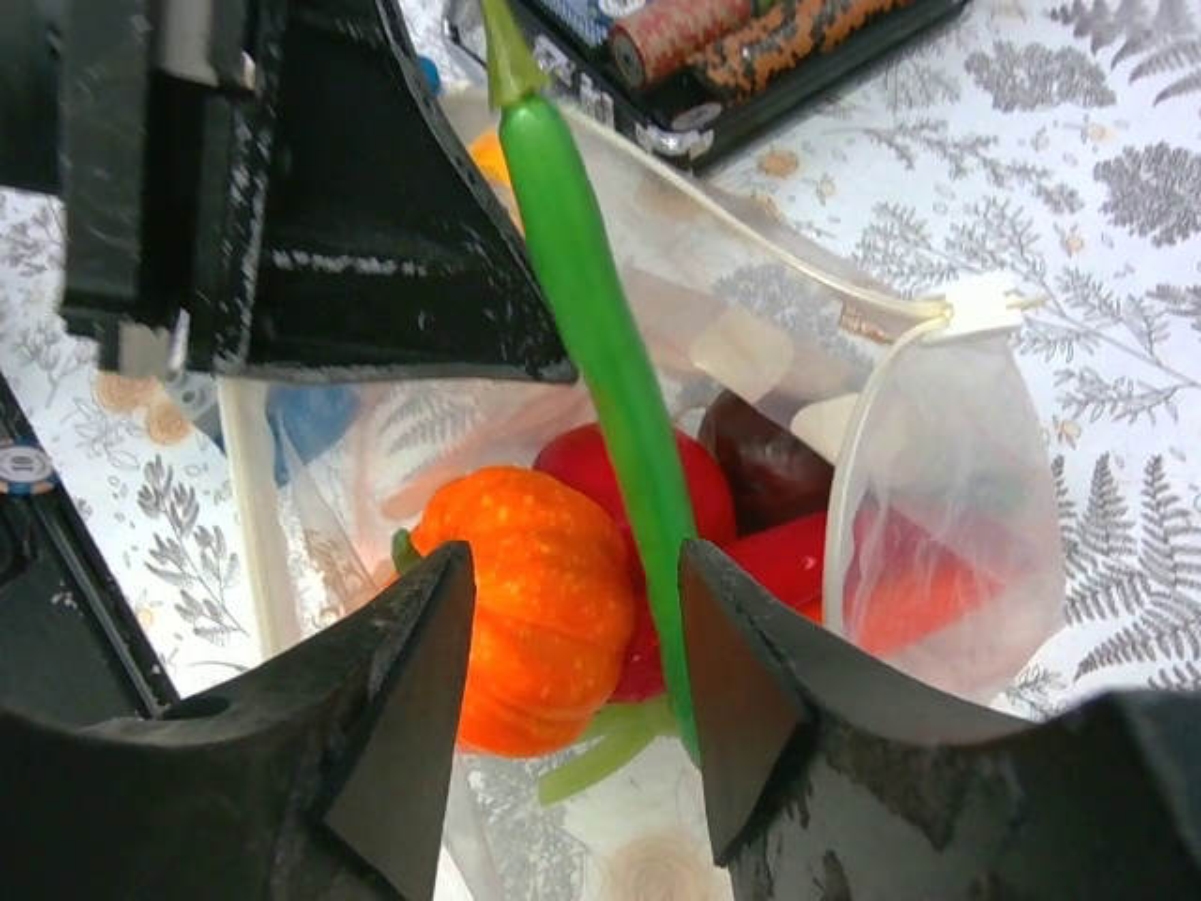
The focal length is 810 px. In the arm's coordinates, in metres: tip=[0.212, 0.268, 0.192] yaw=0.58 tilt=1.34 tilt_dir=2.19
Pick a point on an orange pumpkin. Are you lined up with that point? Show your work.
Orange pumpkin: pixel (556, 599)
Where the gripper would land if lowered vertically: (617, 646)
Error right in the image ≈ -0.013 m
Error up in the image ≈ 0.007 m
Image right, in the arm's axes = (cos(yaw), sin(yaw)) = (cos(0.58), sin(0.58)) = (0.836, 0.548)
Image up, in the arm's axes = (-sin(yaw), cos(yaw)) = (-0.548, 0.836)
Move = error right × image right + error up × image up = -0.013 × (0.836, 0.548) + 0.007 × (-0.548, 0.836) = (-0.015, -0.001) m
Goal = tip + move = (0.212, 0.268) + (-0.015, -0.001) = (0.197, 0.267) m
Length of the move = √((-0.015)² + (-0.001)²) = 0.015 m
Lined up (within 0.02 m)? 0.015 < 0.02, so yes
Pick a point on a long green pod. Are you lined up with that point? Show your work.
Long green pod: pixel (562, 216)
Where the gripper would land if lowered vertically: (617, 646)
Error right in the image ≈ 0.001 m
Error up in the image ≈ 0.062 m
Image right, in the arm's axes = (cos(yaw), sin(yaw)) = (cos(0.58), sin(0.58)) = (0.836, 0.548)
Image up, in the arm's axes = (-sin(yaw), cos(yaw)) = (-0.548, 0.836)
Move = error right × image right + error up × image up = 0.001 × (0.836, 0.548) + 0.062 × (-0.548, 0.836) = (-0.033, 0.052) m
Goal = tip + move = (0.212, 0.268) + (-0.033, 0.052) = (0.179, 0.320) m
Length of the move = √((-0.033)² + 0.052²) = 0.062 m
Lined up (within 0.02 m)? 0.062 ≥ 0.02, so no
